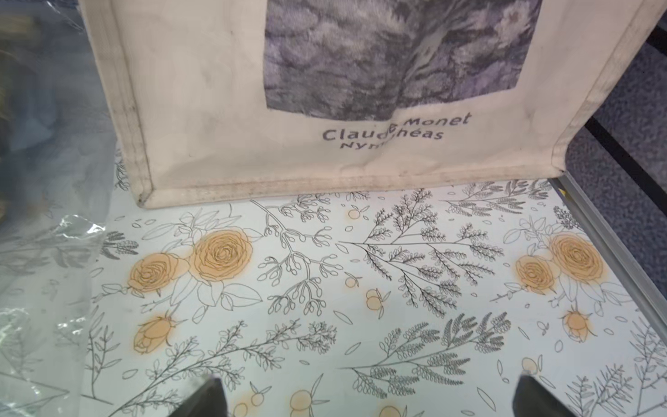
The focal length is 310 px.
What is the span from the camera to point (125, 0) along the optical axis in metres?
0.164

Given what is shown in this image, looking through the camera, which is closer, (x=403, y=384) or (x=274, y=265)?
(x=403, y=384)

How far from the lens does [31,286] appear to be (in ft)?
0.674

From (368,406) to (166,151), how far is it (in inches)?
7.77

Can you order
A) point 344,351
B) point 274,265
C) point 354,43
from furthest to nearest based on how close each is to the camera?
point 274,265 > point 344,351 > point 354,43

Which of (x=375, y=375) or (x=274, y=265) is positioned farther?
(x=274, y=265)

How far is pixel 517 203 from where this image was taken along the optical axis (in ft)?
0.828

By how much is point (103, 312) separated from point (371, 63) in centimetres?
20.6

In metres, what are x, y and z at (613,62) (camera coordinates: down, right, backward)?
(-0.098, 0.202, -0.203)

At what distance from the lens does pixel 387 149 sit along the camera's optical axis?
0.745ft

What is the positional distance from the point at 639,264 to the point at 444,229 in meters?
0.185

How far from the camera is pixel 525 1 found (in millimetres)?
166

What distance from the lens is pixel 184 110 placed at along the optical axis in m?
0.199

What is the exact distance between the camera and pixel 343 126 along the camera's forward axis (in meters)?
0.201

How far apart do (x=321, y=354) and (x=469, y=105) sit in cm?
17.9

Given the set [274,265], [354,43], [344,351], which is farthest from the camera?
[274,265]

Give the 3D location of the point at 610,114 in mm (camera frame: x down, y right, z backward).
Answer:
(-87, 275, -280)

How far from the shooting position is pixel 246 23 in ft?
0.531

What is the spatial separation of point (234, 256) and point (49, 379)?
10.5 cm

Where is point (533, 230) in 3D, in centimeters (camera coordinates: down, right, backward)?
(1.7, 16.3, -23.3)

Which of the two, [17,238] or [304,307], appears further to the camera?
[17,238]

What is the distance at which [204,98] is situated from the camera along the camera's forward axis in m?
0.192

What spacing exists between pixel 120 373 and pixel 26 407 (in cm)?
4.0
